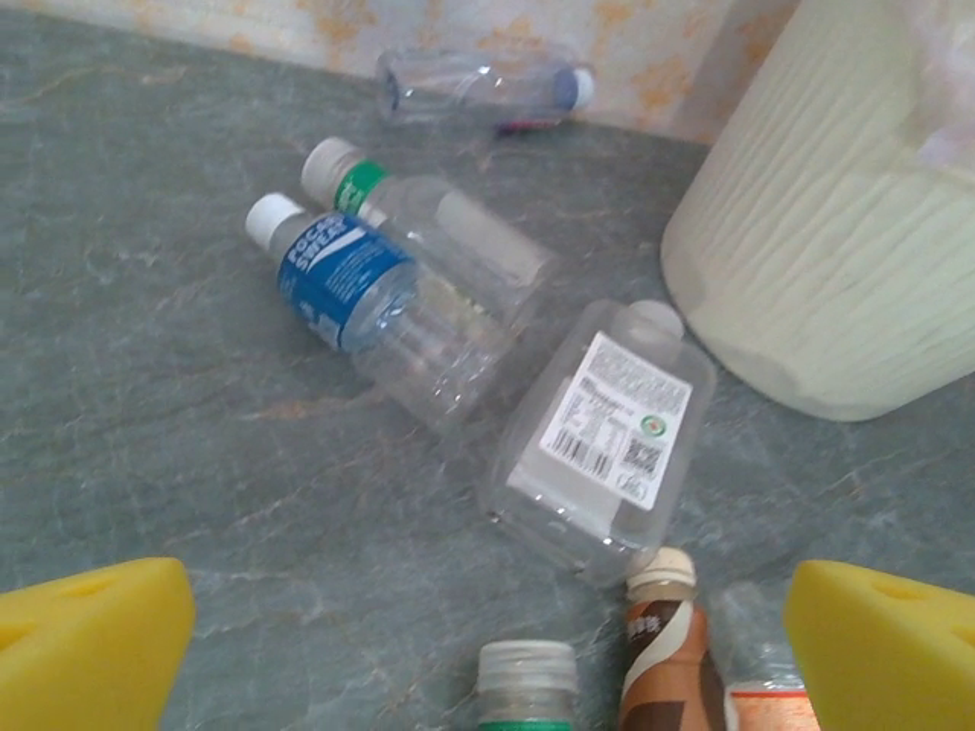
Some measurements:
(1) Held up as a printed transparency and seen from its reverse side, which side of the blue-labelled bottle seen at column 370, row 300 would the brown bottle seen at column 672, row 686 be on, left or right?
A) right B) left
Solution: B)
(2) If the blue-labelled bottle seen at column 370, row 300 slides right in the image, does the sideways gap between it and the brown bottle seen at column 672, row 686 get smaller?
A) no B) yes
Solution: B)
